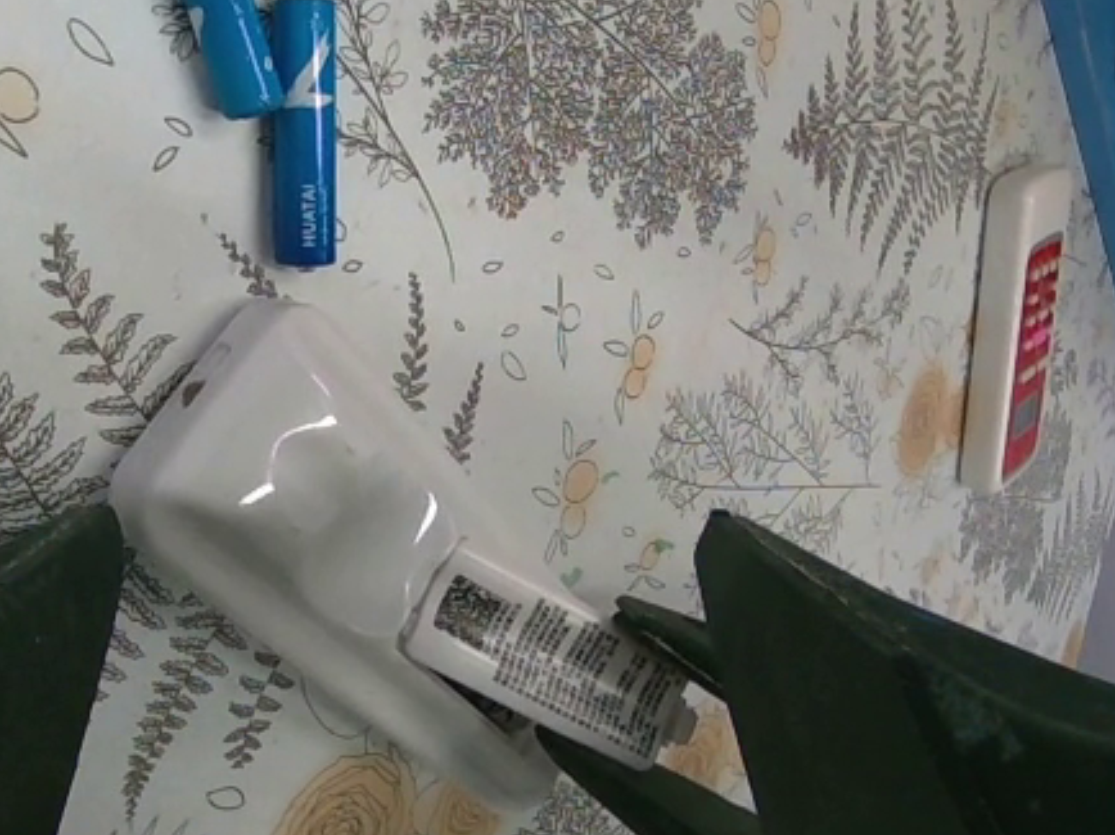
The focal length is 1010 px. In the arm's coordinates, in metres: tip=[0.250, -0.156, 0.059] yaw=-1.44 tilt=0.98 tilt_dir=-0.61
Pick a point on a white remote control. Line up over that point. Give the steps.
White remote control: at (1031, 201)
Where the gripper would land: (313, 504)
Gap right in the image ≈ 0.341 m
Gap up in the image ≈ 0.048 m
Image right, in the arm's axes = (cos(yaw), sin(yaw)) = (cos(-1.44), sin(-1.44)) = (0.130, -0.991)
Image up, in the arm's axes = (-sin(yaw), cos(yaw)) = (0.991, 0.130)
Move = gap right · image right + gap up · image up = 0.341 · (0.130, -0.991) + 0.048 · (0.991, 0.130) = (0.092, -0.332) m
Goal = tip + move = (0.250, -0.156) + (0.092, -0.332) = (0.342, -0.488) m
Distance to move = √(0.092² + (-0.332)²) = 0.345 m
Lined up before moving (within 0.02 m)? 0.345 ≥ 0.02, so no
